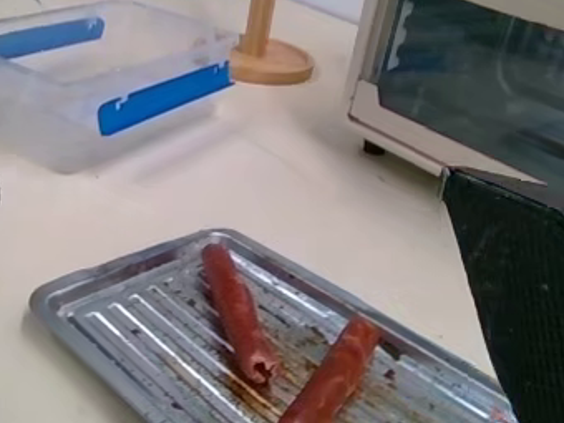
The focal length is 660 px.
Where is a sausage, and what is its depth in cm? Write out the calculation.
Location: (332, 382)
Opposite edges: (312, 376), (346, 400)
Apparent span = √((346 − 312)² + (400 − 376)²) = 42 px
Actual span ≈ 1.5 cm
Depth = focal length × actual span / apparent span = 660 × 1.5 / 42 = 23.6 cm
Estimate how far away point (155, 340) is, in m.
0.272
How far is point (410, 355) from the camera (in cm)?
28.0
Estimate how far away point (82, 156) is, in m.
0.420
